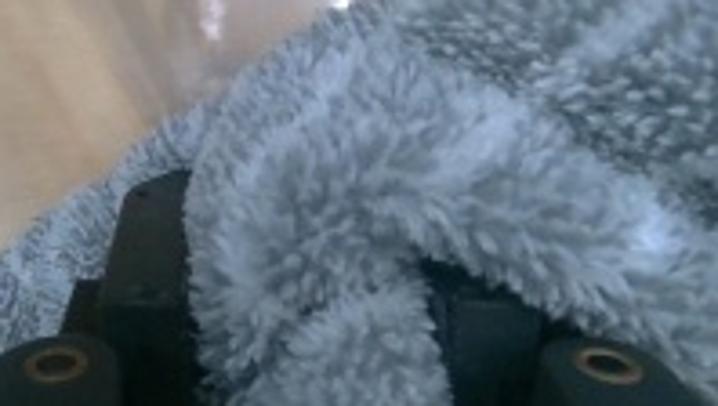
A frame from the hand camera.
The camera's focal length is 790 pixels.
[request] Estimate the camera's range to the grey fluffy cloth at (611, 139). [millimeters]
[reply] 88 mm
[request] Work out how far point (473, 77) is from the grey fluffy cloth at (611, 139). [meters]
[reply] 0.016 m
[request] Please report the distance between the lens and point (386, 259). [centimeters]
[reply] 8.1 cm
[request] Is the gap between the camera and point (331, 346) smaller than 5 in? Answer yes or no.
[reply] yes
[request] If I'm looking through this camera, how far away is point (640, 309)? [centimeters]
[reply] 8.4 cm
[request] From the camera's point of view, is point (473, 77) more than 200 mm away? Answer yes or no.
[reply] no
